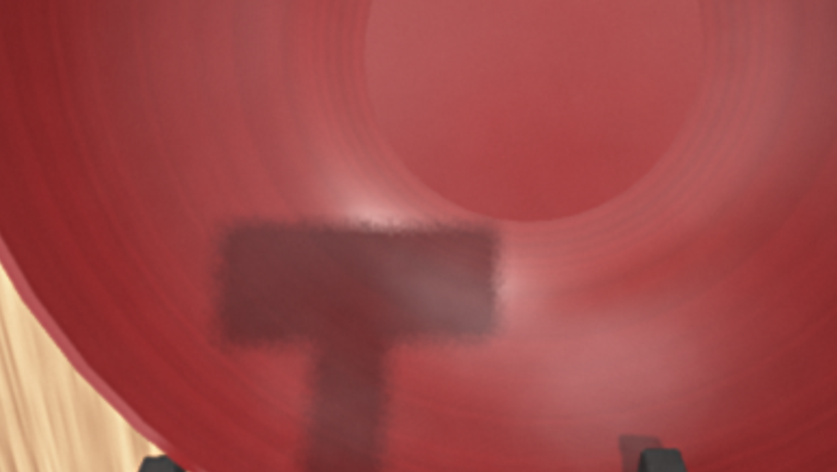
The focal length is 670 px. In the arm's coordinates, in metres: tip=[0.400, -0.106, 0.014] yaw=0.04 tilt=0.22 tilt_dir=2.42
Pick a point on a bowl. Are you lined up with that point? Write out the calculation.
Bowl: at (543, 120)
Going straight down, the gripper lands at: (433, 387)
Gap right in the image: about 0.021 m
Gap up in the image: about 0.053 m
Image right, in the arm's axes = (cos(yaw), sin(yaw)) = (cos(0.04), sin(0.04)) = (0.999, 0.040)
Image up, in the arm's axes = (-sin(yaw), cos(yaw)) = (-0.040, 0.999)
Move = gap right * image right + gap up * image up = 0.021 * (0.999, 0.040) + 0.053 * (-0.040, 0.999) = (0.019, 0.054) m
Target = tip + move = (0.400, -0.106) + (0.019, 0.054) = (0.419, -0.052) m
Distance to move = sqrt(0.019^2 + 0.054^2) = 0.057 m
Lined up (within 0.02 m)? 0.057 >= 0.02, so no
